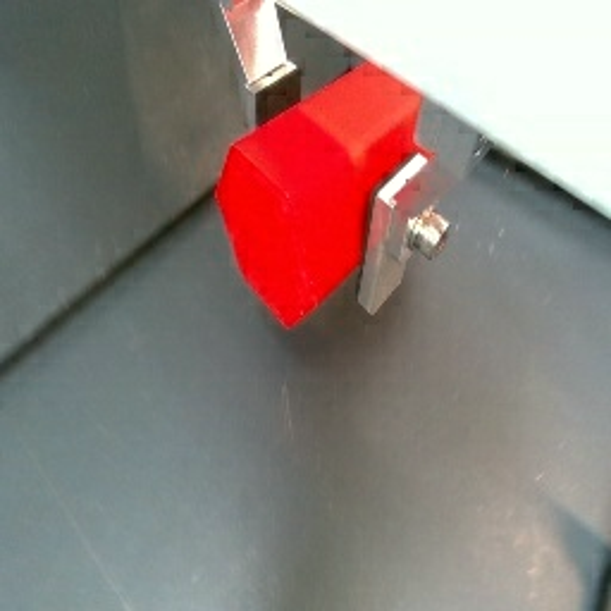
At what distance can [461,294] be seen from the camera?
7.18 inches

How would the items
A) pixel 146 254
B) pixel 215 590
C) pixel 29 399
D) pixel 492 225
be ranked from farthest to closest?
pixel 492 225 → pixel 146 254 → pixel 29 399 → pixel 215 590

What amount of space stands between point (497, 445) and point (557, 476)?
22 millimetres

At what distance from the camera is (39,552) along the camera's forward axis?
12.3 centimetres

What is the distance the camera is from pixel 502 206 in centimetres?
21.5

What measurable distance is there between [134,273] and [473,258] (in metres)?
0.17

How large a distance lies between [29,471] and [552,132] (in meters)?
0.17

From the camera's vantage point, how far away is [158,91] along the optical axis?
0.18 metres

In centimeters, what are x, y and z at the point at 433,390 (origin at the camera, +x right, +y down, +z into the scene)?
(5.7, 2.6, 15.7)

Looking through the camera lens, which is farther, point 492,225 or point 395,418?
point 492,225

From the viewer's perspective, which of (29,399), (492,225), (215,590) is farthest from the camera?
(492,225)

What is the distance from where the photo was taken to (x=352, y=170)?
4.71 inches

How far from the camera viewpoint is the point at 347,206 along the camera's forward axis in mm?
123

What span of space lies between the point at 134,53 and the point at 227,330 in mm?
109

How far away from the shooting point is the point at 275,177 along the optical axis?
11.1 cm

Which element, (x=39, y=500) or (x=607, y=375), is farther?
(x=607, y=375)

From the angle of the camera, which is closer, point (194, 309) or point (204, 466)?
point (204, 466)

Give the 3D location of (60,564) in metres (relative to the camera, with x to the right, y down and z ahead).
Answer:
(-0.078, 0.063, 0.122)

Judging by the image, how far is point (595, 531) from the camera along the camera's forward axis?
133 millimetres

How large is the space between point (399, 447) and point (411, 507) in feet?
0.06

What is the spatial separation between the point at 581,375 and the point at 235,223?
0.513 ft

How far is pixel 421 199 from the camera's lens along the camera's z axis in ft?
0.36

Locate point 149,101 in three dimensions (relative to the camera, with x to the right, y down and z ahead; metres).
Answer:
(-0.073, -0.076, 0.181)
